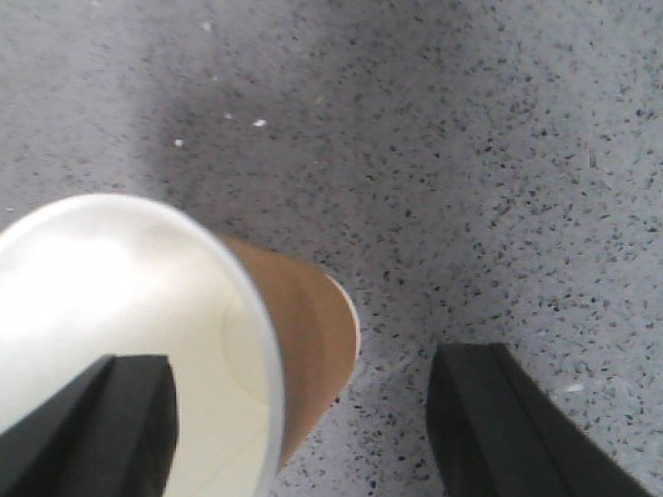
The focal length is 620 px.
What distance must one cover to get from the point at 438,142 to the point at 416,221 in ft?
0.108

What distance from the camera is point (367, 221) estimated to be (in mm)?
255

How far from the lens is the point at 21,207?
307 mm

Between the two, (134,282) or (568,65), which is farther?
(568,65)

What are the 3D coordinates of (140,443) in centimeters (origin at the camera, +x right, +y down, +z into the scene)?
(-2.7, 2.7, 8.6)

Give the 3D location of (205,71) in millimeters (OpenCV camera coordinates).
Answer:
(-59, -82, 283)

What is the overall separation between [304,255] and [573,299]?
0.105 meters

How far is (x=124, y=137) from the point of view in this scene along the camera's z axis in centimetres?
29.3

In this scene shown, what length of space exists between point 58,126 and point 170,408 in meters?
0.242

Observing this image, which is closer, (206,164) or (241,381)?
(241,381)

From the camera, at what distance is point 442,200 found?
0.812 ft

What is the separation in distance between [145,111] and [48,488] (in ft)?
0.791

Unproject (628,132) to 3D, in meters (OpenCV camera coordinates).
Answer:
(0.107, -0.042, 0.231)

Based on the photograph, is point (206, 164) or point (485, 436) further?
point (206, 164)

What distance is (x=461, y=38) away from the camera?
250 mm

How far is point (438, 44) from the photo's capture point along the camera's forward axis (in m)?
0.252

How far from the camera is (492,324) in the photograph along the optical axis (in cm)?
23.9

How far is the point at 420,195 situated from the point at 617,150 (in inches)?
2.84

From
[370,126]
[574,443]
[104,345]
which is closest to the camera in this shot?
[574,443]

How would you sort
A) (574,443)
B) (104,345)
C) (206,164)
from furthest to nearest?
(206,164) > (104,345) > (574,443)

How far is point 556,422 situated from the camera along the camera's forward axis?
0.095m

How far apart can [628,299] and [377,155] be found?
4.21 inches

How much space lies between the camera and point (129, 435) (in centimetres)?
8.6
